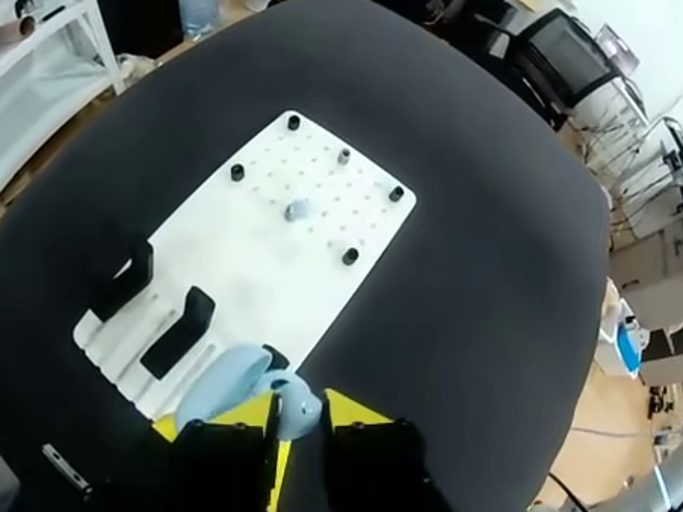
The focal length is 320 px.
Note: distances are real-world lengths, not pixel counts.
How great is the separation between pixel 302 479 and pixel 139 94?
419 mm

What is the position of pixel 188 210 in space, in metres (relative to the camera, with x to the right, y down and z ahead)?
(-0.126, -0.040, 0.242)

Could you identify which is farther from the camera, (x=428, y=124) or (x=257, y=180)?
(x=428, y=124)

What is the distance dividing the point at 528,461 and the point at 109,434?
15.75 inches

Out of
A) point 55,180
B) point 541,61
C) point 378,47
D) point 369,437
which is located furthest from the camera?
point 541,61

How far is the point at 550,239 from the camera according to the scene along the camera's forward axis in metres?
0.353

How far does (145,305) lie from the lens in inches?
8.18

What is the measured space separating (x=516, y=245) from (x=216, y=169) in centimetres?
32.4

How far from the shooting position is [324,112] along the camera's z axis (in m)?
0.319

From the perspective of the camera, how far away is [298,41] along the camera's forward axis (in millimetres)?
362

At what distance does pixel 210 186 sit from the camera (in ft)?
0.834

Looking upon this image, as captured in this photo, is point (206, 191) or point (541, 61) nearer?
point (206, 191)

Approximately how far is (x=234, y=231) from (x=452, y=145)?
0.270m

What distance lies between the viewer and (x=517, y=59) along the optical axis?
3.578ft

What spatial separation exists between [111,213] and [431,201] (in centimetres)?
30.5

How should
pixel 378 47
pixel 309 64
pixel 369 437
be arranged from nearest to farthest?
pixel 369 437 < pixel 309 64 < pixel 378 47

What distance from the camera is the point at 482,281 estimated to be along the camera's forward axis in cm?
29.7

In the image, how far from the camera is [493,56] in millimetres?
1149

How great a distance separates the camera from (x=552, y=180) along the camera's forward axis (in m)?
0.401

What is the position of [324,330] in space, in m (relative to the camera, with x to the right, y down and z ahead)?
(-0.013, 0.056, 0.239)

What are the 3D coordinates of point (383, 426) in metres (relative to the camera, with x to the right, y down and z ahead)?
(0.014, 0.051, 0.086)

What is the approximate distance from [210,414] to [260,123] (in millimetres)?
280
